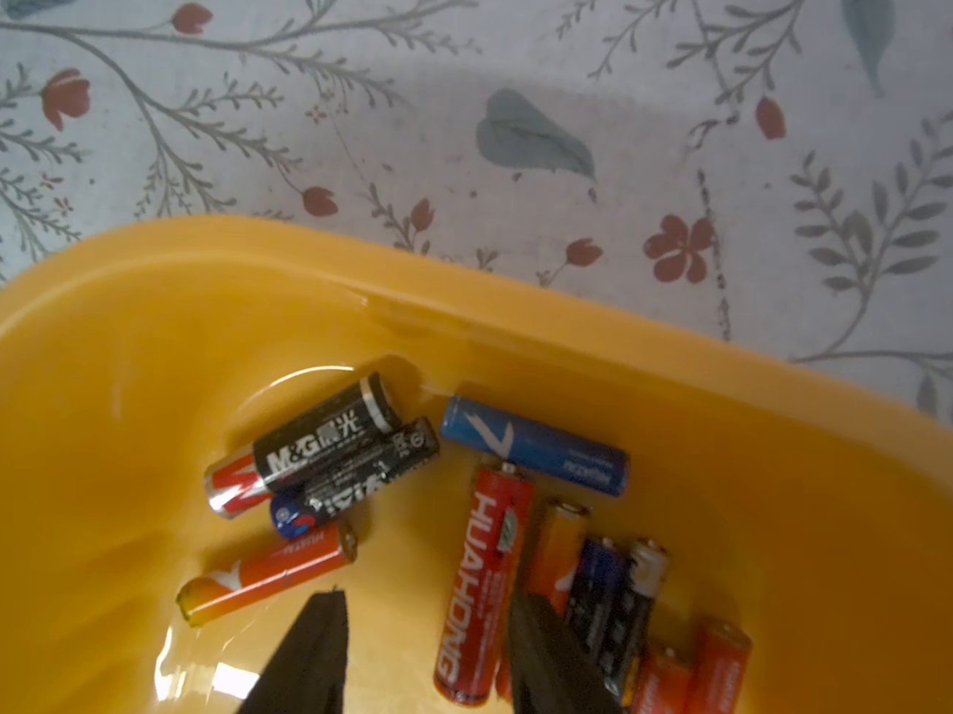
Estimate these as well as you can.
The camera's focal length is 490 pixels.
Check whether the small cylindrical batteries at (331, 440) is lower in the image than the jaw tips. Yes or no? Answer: no
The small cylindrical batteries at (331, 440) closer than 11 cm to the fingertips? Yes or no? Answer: yes
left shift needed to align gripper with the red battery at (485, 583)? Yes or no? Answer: no
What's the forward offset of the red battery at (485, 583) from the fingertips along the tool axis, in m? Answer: 0.013 m
